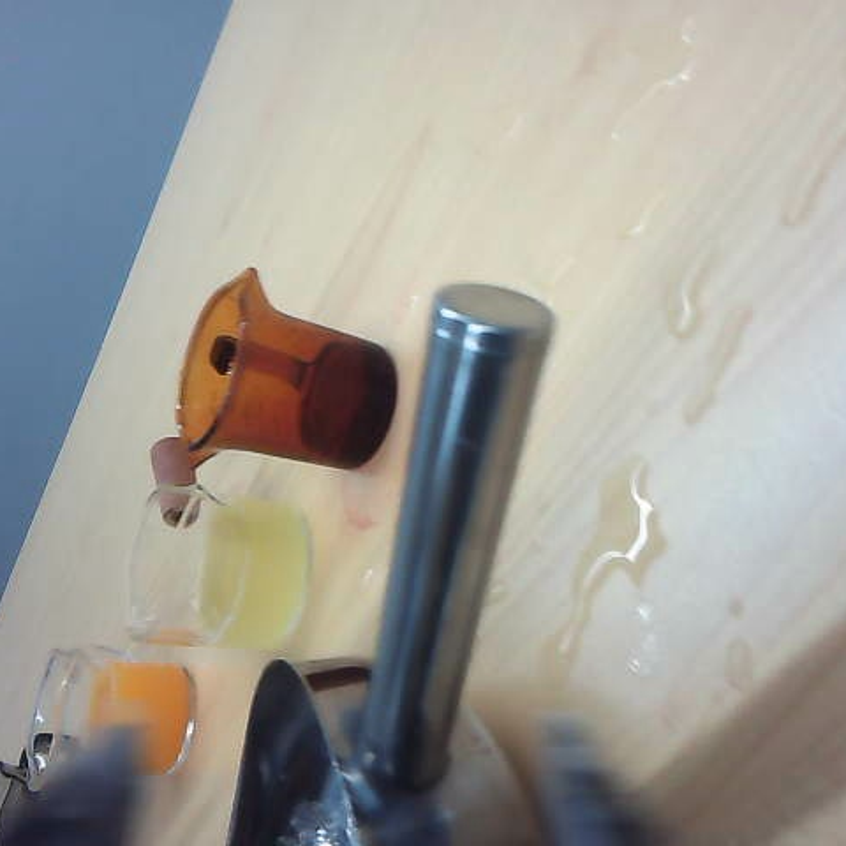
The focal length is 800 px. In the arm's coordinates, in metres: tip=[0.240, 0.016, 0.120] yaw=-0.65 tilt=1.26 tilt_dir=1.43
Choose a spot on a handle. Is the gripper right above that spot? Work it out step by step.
Handle: pixel (450, 531)
Going straight down, the gripper lands at: (828, 761)
Gap right in the picture ≈ -0.013 m
Gap up in the picture ≈ 0.032 m
Picture right, in the arm's axes = (cos(yaw), sin(yaw)) = (cos(-0.65), sin(-0.65)) = (0.796, -0.605)
Picture up, in the arm's axes = (-sin(yaw), cos(yaw)) = (0.605, 0.796)
Move = gap right · picture right + gap up · picture up = -0.013 · (0.796, -0.605) + 0.032 · (0.605, 0.796) = (0.009, 0.033) m
New position = tip + move = (0.240, 0.016) + (0.009, 0.033) = (0.249, 0.049) m
Distance to move = √(0.009² + 0.033²) = 0.034 m
Lined up (within 0.02 m)? 0.034 ≥ 0.02, so no
